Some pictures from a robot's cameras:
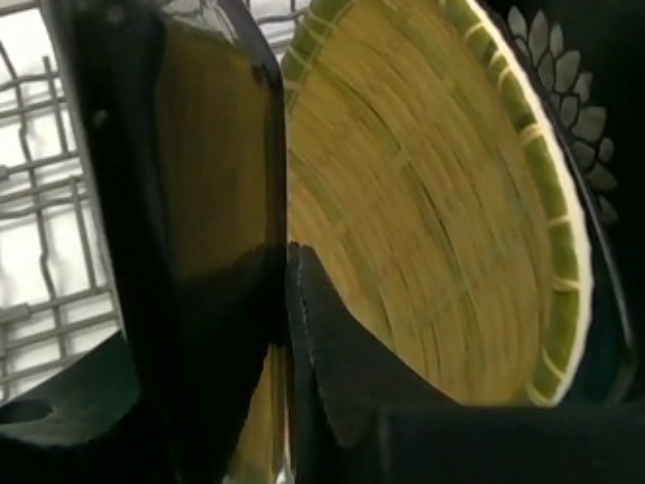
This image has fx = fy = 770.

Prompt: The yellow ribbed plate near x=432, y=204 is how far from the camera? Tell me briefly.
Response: Roughly 27.0 cm.

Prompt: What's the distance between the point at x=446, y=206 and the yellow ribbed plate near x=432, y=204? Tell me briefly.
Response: Looks like 0.8 cm.

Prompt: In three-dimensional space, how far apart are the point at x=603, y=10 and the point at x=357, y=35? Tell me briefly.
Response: 8.7 cm

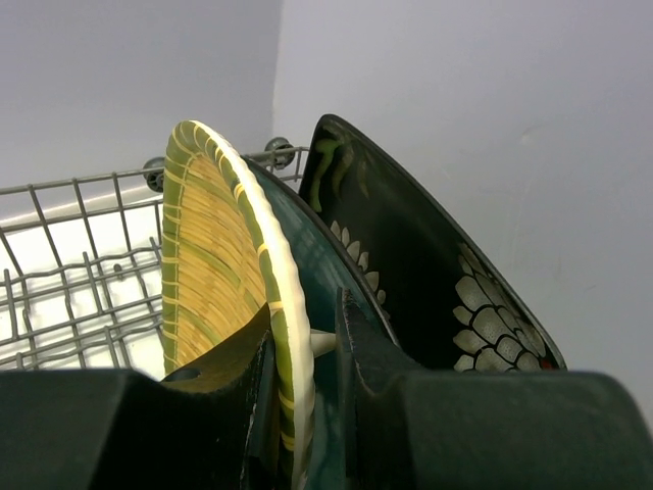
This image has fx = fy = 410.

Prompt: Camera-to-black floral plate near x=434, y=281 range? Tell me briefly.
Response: 21.0 cm or so.

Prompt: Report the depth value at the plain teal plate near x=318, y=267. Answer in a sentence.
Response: Its depth is about 17.2 cm.

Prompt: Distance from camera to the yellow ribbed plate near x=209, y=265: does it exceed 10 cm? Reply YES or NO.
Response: YES

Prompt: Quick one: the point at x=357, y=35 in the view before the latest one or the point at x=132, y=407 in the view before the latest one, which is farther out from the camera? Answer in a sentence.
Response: The more distant is the point at x=357, y=35 in the view before the latest one.

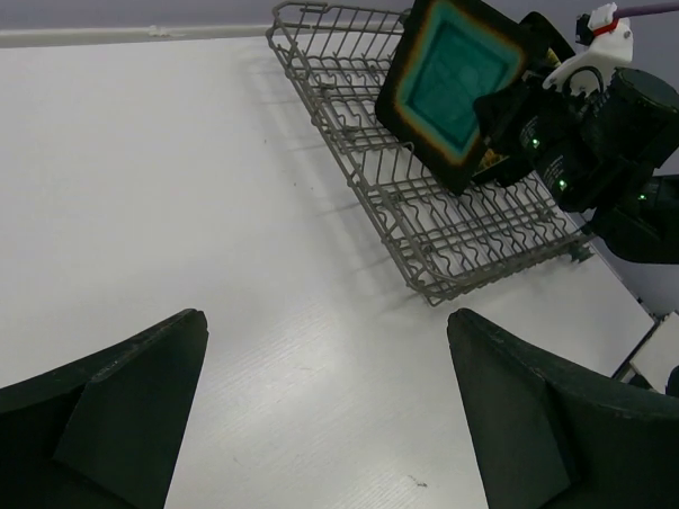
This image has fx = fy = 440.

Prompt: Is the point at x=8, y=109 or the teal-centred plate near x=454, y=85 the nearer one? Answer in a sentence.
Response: I'd say the point at x=8, y=109.

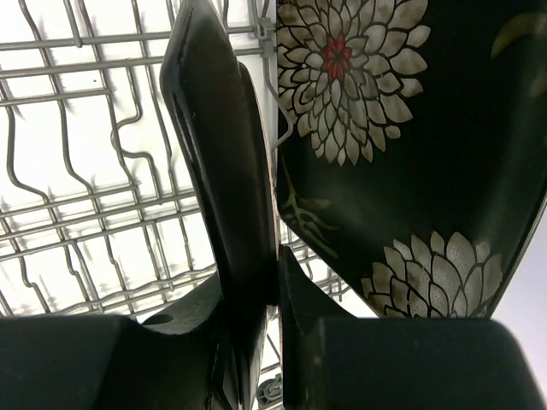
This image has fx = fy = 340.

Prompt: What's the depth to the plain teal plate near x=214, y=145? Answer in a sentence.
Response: The plain teal plate near x=214, y=145 sits about 8.4 cm away.

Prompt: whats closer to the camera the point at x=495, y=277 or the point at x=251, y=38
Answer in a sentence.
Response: That would be the point at x=495, y=277.

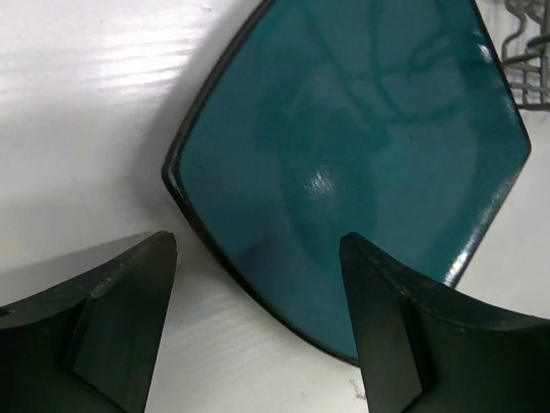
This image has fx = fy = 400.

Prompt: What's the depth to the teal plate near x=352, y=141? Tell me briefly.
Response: Depth: 16.8 cm.

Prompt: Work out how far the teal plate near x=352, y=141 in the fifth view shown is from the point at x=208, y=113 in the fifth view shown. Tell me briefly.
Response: Around 6.6 cm.

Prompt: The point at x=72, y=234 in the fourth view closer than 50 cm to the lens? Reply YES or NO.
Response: YES

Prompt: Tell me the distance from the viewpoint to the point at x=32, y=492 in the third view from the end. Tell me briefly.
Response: Approximately 6.8 cm.

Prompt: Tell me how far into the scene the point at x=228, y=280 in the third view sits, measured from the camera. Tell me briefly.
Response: 44.9 cm or so.

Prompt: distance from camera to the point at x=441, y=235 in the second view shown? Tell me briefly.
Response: Looks like 19.1 cm.

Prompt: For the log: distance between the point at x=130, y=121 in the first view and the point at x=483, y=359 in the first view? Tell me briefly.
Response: 19.3 cm or so.

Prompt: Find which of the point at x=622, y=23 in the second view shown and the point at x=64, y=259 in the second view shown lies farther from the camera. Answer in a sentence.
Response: The point at x=64, y=259 in the second view shown sits farther back.

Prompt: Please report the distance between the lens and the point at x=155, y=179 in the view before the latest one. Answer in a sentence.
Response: That's 25.8 cm.

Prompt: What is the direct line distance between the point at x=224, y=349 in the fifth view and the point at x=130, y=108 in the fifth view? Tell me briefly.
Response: Roughly 10.7 cm in a straight line.

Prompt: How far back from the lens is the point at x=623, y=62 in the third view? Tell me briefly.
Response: Roughly 39.5 cm.

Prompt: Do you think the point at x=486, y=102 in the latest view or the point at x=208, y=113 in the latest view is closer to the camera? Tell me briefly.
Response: Going with the point at x=208, y=113 in the latest view.

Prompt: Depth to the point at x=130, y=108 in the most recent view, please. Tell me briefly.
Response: Close to 13.8 cm.

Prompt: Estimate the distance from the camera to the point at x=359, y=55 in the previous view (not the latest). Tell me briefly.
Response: Somewhere near 19.8 cm.

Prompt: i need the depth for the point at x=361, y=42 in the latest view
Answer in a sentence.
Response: It's about 16.3 cm away.

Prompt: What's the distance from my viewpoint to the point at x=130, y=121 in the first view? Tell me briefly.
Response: 6.2 cm or so.

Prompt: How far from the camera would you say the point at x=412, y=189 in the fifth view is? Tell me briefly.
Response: Maybe 19.4 cm.

